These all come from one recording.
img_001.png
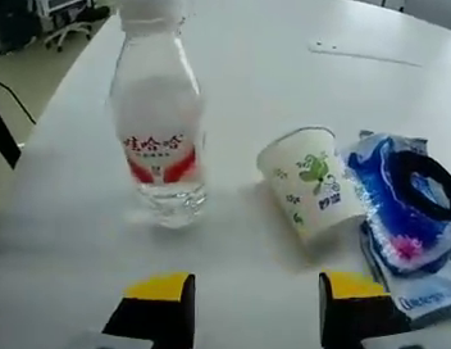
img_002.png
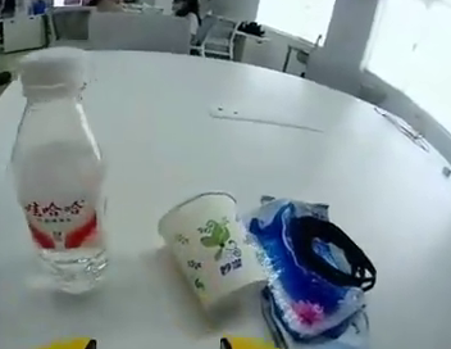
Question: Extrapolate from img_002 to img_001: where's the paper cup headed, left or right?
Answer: right

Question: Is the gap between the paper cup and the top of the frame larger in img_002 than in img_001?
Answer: yes

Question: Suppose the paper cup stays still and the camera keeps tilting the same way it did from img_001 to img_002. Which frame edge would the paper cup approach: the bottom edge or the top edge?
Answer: the bottom edge

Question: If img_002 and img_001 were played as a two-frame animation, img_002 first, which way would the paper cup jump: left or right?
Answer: right

